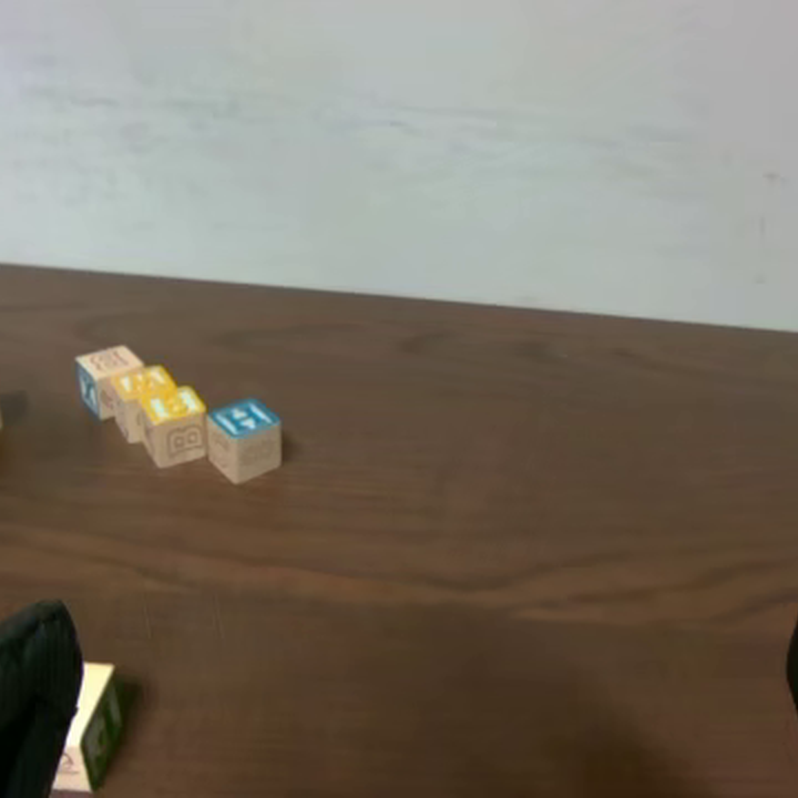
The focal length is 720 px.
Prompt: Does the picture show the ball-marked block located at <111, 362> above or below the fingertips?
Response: above

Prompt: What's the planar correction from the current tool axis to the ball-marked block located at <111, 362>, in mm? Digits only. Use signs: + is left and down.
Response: [183, 86]

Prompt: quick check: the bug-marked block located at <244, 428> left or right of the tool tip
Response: left

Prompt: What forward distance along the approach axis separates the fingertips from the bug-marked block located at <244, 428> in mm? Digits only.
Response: 263

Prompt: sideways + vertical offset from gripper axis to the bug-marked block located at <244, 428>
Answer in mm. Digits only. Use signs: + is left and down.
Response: [93, 101]

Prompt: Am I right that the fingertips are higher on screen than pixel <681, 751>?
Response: yes

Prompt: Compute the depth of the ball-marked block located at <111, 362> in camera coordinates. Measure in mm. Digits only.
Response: 423

